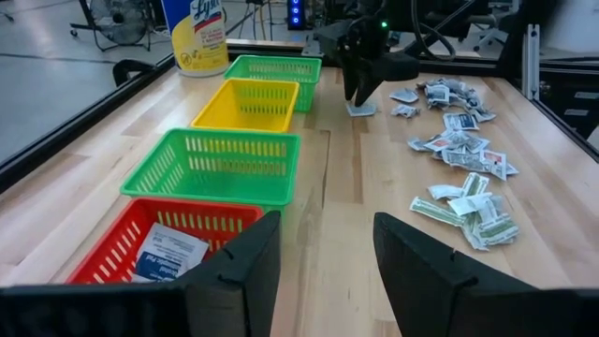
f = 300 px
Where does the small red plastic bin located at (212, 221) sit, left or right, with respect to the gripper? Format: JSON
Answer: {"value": "left"}
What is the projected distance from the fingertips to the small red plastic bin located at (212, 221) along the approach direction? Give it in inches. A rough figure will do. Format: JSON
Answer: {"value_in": 5}
